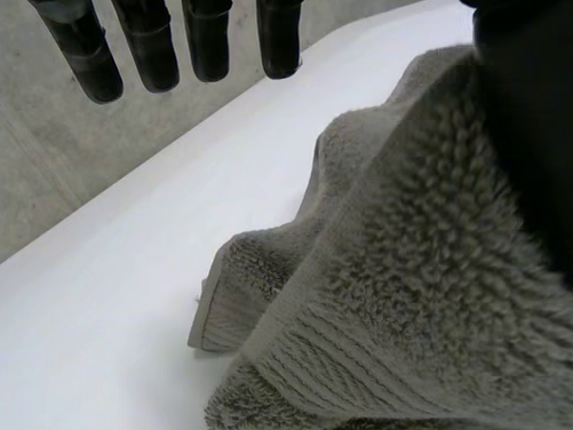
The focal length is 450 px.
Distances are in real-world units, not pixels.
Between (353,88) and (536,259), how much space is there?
1.769 feet

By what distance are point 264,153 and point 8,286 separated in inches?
13.53

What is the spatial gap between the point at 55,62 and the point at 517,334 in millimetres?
687

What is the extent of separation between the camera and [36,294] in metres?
0.487

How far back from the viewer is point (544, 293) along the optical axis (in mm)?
93

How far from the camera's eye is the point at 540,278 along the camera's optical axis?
0.093 m

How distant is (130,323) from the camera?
0.370m

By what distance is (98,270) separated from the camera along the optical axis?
0.472 m

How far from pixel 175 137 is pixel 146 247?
327mm

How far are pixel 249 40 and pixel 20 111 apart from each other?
1.341ft

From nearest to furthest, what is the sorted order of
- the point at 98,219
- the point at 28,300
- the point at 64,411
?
1. the point at 64,411
2. the point at 28,300
3. the point at 98,219

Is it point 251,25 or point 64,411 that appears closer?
point 64,411

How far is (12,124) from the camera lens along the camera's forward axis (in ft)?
1.961

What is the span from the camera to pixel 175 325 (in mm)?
343

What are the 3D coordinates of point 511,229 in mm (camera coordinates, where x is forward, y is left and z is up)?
(91, -46, -3)

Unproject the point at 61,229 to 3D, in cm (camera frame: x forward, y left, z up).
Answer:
(62.0, 31.0, -2.0)

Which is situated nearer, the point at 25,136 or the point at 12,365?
the point at 12,365

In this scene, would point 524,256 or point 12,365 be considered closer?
point 524,256

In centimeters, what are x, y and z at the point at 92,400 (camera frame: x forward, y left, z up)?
(31.5, 13.6, -13.1)

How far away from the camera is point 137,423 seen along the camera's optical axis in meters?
0.282

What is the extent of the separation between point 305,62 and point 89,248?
0.514 metres

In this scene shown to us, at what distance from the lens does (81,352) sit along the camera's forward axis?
36.4 centimetres

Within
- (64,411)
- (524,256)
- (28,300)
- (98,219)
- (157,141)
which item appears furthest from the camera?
(157,141)
